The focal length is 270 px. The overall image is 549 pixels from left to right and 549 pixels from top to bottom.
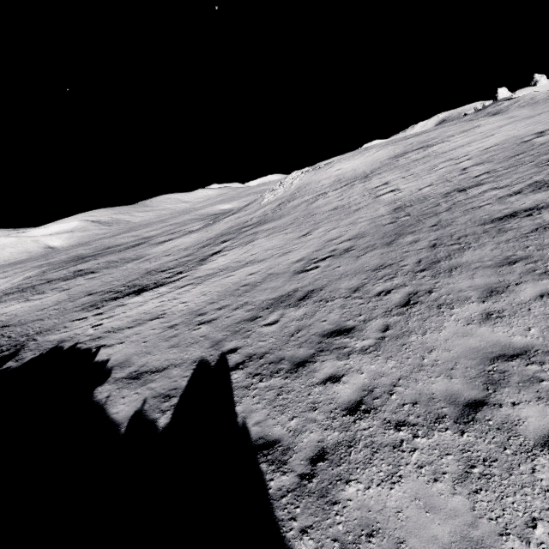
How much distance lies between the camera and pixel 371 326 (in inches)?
334

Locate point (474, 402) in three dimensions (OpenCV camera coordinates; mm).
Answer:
(3896, 2495, 5340)

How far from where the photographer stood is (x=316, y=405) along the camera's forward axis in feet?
21.6

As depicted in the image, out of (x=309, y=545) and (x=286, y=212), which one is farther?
(x=286, y=212)

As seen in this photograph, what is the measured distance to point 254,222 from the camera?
1260 inches

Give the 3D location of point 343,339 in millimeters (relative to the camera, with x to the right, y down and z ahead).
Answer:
(2119, 1987, 8422)

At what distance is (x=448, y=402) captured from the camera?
18.1ft

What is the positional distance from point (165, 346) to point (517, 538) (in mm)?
11402

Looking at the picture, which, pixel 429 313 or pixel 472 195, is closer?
pixel 429 313

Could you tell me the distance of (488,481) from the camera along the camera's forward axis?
4219 mm

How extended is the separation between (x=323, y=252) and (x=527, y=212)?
8.69 m

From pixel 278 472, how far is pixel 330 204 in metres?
22.5

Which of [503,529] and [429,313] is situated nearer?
[503,529]

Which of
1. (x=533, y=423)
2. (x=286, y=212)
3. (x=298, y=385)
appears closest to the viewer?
(x=533, y=423)

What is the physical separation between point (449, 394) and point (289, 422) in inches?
137

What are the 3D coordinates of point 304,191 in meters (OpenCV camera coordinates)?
(3.87, -10.84, 35.94)

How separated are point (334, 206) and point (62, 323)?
75.1ft

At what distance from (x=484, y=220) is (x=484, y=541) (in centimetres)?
1154

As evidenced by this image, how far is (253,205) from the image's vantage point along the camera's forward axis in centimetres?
4553

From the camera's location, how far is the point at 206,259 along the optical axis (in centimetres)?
2486

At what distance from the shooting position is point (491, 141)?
2255 cm

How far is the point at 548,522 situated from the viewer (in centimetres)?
364

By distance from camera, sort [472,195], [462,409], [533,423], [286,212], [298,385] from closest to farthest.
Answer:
[533,423]
[462,409]
[298,385]
[472,195]
[286,212]
